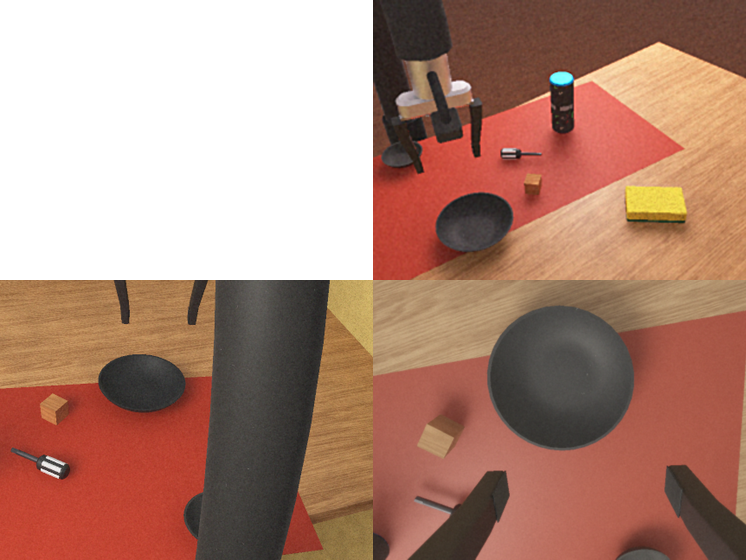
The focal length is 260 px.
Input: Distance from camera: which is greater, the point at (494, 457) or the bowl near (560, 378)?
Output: point at (494, 457)
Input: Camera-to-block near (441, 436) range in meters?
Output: 0.270
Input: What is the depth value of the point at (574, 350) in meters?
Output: 0.256
